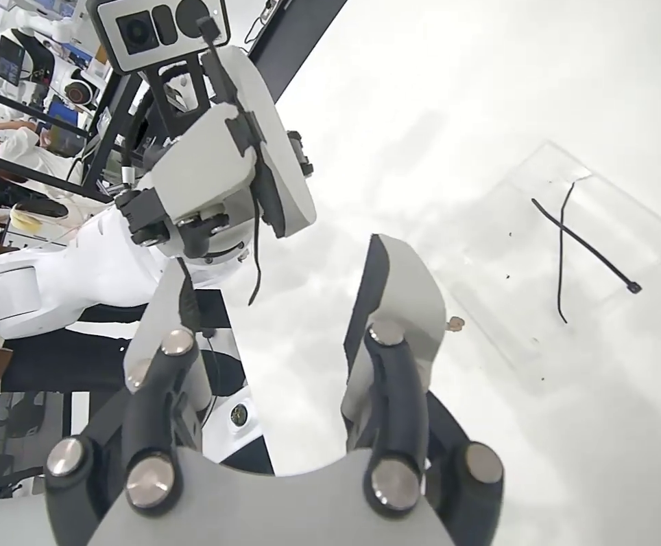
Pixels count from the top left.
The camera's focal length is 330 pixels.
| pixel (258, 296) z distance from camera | 42.0 cm |
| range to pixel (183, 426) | 7.2 cm |
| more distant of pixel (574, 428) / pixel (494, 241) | pixel (494, 241) |
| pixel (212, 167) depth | 9.1 cm |
